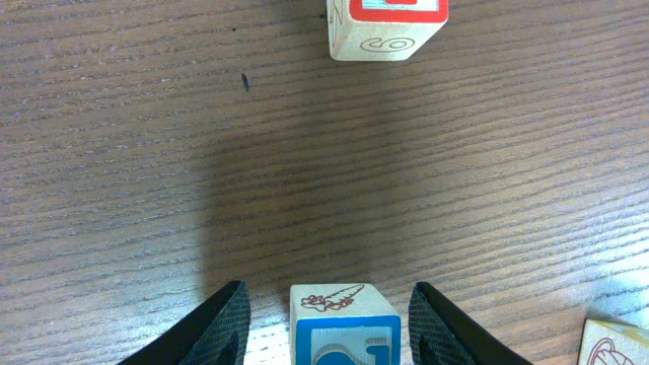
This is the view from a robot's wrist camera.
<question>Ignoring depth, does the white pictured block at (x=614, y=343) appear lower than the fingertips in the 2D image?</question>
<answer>Yes</answer>
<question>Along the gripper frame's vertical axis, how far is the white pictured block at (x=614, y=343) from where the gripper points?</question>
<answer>3.6 cm down</answer>
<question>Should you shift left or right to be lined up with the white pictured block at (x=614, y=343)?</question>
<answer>Right</answer>
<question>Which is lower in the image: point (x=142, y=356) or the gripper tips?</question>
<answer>Point (x=142, y=356)</answer>
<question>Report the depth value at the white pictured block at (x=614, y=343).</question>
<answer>Approximately 12.3 cm</answer>
